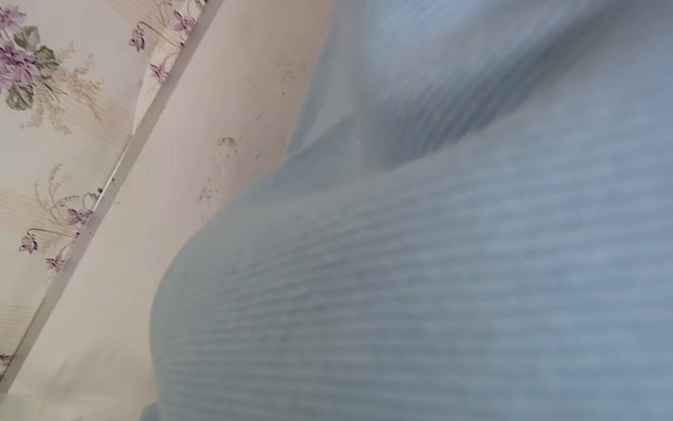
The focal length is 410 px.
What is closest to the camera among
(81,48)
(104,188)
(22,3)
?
(22,3)

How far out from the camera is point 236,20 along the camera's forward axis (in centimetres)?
39.3

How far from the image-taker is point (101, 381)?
355 mm

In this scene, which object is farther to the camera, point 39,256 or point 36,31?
point 39,256

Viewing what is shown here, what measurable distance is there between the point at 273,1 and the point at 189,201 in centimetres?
19.0

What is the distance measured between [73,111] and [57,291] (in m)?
0.182

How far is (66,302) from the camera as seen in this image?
15.60 inches

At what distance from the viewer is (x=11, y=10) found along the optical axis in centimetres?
28.7

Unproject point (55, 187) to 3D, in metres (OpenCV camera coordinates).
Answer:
(-0.273, -0.021, 0.366)

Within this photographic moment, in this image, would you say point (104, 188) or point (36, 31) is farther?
point (104, 188)

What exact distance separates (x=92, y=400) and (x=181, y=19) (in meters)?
0.360

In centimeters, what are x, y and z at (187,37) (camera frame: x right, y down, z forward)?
(-16.1, -17.3, 42.5)

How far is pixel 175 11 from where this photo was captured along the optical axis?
40.4cm

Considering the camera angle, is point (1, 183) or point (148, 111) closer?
point (1, 183)

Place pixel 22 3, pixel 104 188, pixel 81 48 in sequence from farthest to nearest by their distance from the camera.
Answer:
pixel 104 188 → pixel 81 48 → pixel 22 3

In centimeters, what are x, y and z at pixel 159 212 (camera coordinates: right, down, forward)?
(-17.1, 0.2, 37.5)

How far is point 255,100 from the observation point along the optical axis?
36.5cm

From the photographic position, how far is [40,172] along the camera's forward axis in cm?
35.0

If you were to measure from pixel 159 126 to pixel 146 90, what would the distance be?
4.4 centimetres

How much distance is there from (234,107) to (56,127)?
6.47 inches

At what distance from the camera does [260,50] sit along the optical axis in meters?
0.376

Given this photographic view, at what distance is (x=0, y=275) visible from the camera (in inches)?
13.98

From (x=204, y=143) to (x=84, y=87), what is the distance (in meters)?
0.120
